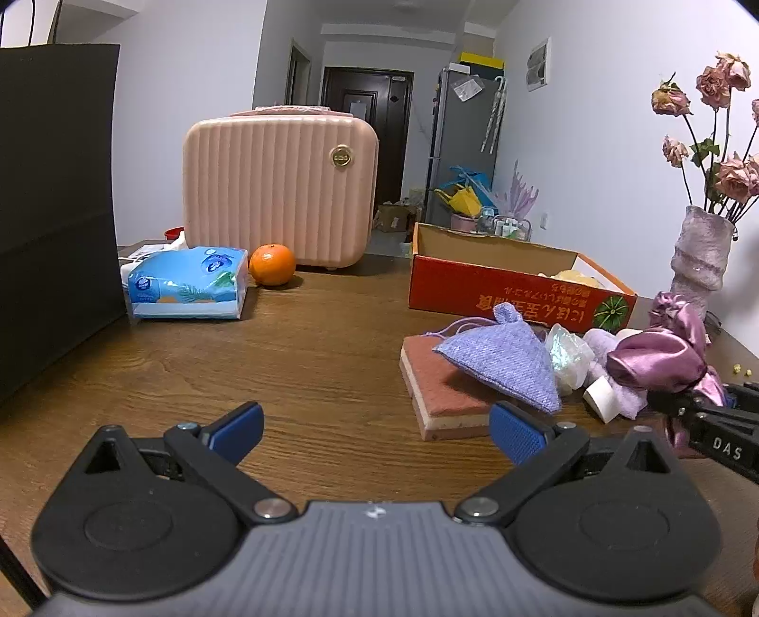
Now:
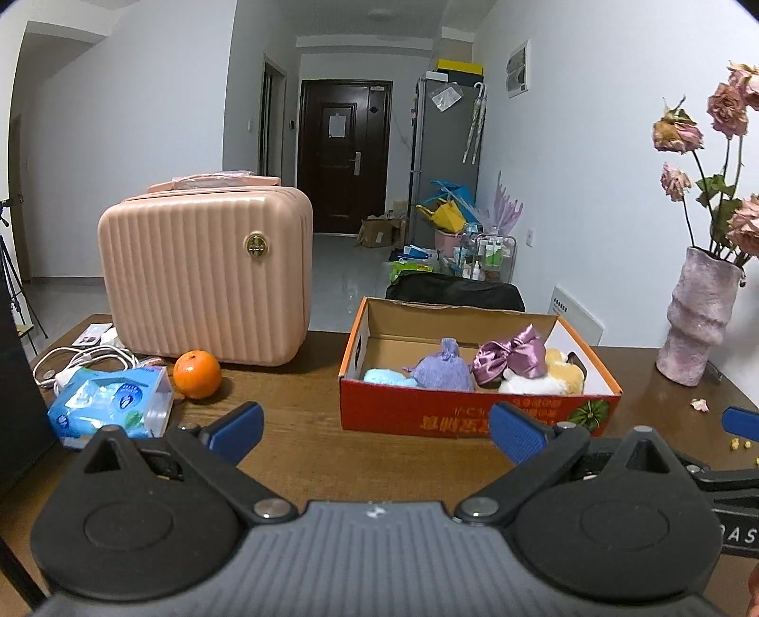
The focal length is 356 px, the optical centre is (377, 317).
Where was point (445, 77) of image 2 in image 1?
[467, 69]
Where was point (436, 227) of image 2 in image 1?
[453, 211]
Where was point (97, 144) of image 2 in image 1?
[124, 116]
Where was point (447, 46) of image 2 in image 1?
[470, 40]
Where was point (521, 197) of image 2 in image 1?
[537, 183]
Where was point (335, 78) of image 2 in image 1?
[357, 66]
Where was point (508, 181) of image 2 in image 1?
[525, 168]
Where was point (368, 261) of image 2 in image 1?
[385, 243]
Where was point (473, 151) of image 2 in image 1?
[491, 141]
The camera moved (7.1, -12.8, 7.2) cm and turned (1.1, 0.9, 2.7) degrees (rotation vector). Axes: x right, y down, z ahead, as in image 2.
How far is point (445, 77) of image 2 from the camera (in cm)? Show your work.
Match in image 1: (467, 69)
Lens distortion: too large to triangulate
Estimated depth: about 239.0 cm
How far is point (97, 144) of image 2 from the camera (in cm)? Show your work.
Match in image 1: (124, 116)
Lens distortion: too large to triangulate
Estimated depth: about 206.8 cm
